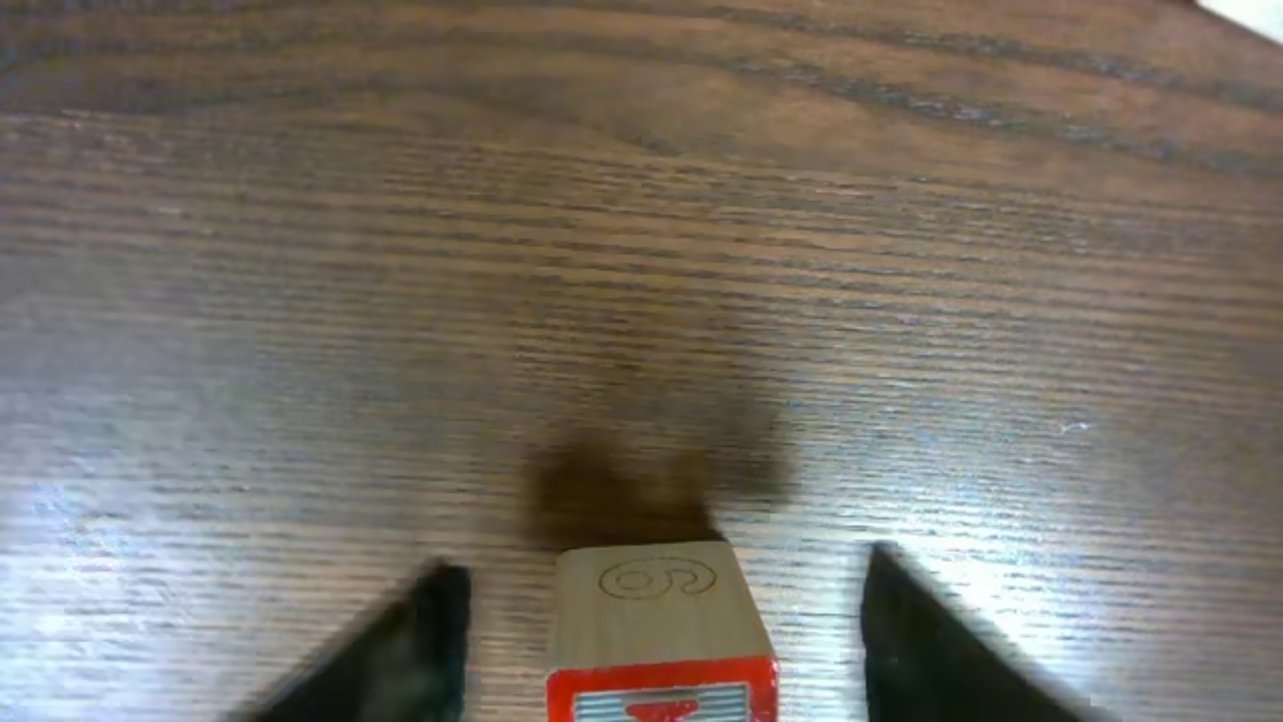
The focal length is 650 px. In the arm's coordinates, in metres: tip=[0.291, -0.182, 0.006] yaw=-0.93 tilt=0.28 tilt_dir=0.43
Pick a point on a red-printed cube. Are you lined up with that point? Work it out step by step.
Red-printed cube: pixel (660, 622)
Where the gripper would land: (635, 592)
Gap right in the image: about 0.004 m
Gap up in the image: about -0.002 m
Image right, in the arm's axes = (cos(yaw), sin(yaw)) = (cos(-0.93), sin(-0.93)) = (0.598, -0.802)
Image up, in the arm's axes = (-sin(yaw), cos(yaw)) = (0.802, 0.598)
Move = gap right * image right + gap up * image up = 0.004 * (0.598, -0.802) + (-0.002) * (0.802, 0.598) = (0.001, -0.004) m
Goal = tip + move = (0.291, -0.182) + (0.001, -0.004) = (0.292, -0.186) m
Distance to move = sqrt(0.001^2 + (-0.004)^2) = 0.004 m
Lined up (within 0.02 m)? 0.004 < 0.02, so yes
